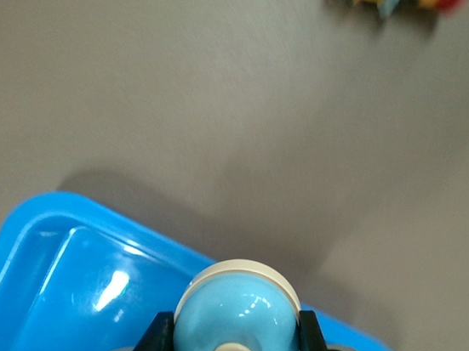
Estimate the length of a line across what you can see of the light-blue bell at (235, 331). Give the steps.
Actual span ≈ 5.3 cm
Endpoints: (174, 330), (298, 334)
Apparent span = √((298 − 174)² + (334 − 330)²) = 124 px
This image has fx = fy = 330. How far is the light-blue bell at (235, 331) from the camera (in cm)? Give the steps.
Distance = focal length × actual span ÷ apparent span = 330 × 5.3 ÷ 124 = 14.1 cm
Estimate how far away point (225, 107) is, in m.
0.213
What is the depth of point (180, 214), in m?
0.221
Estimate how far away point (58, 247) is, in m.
0.209
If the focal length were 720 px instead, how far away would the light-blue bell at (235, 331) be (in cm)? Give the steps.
Distance = focal length × actual span ÷ apparent span = 720 × 5.3 ÷ 124 = 30.8 cm
